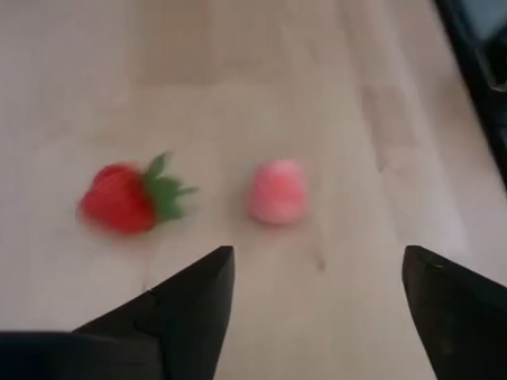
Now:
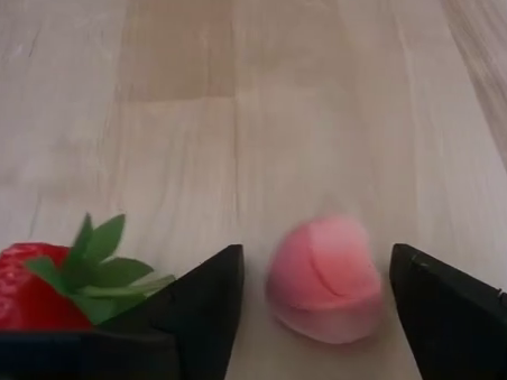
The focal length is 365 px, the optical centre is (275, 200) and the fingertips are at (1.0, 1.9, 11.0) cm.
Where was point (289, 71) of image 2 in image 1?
[250, 72]
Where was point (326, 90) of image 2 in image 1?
[273, 87]
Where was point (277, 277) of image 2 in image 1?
[252, 188]
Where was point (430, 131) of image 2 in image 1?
[333, 120]
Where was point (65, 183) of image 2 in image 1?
[107, 132]
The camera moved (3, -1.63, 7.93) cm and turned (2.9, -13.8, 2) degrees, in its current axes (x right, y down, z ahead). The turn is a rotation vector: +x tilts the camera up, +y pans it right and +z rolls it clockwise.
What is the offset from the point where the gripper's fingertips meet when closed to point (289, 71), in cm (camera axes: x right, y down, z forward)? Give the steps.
Match in image 1: (250, 72)
Lens distortion: small
Corrected for the turn = (250, 72) rotated by (-2.9, 13.8, -2) degrees = (334, 91)
Disparity in x = 334 - 289 = 45 px
Pixels from centre = 334 - 275 = 59 px
Depth = (focal length * move right - pixels from centre * move ahead) / disparity = (365 * 3 - 59 * 7.93) / 45 = (1095 - 467.87) / 45 = 627.13 / 45 = 13.9 cm
Right of the camera = (x - centre x) * depth / focal length = (289 - 275) * 13.9 / 365 = 0.5 cm
Down from the camera = (y - centre y) * depth / focal length = (71 - 200) * 13.9 / 365 = -4.9 cm
Offset = (right, down, depth) - fingertips = (0.5, -4.9, 13.9) - (1.0, 1.9, 11.0) = (-0.5, -6.8, 2.9) cm
Between the fingers? no
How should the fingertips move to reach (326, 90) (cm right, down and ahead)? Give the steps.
Match in image 1: (273, 87)
Lens distortion: small
Corrected for the turn = (273, 87) rotated by (-2.9, 13.8, -2) degrees = (358, 103)
Disparity in x = 358 - 326 = 32 px
Pixels from centre = 358 - 275 = 83 px
Depth = (focal length * move right - pixels from centre * move ahead) / disparity = (365 * 3 - 83 * 7.93) / 32 = (1095 - 658.19) / 32 = 436.81 / 32 = 13.7 cm
Right of the camera = (x - centre x) * depth / focal length = (326 - 275) * 13.7 / 365 = 1.9 cm
Down from the camera = (y - centre y) * depth / focal length = (90 - 200) * 13.7 / 365 = -4.1 cm
Offset = (right, down, depth) - fingertips = (1.9, -4.1, 13.7) - (1.0, 1.9, 11.0) = (0.9, -6.0, 2.7) cm
Between the fingers? no
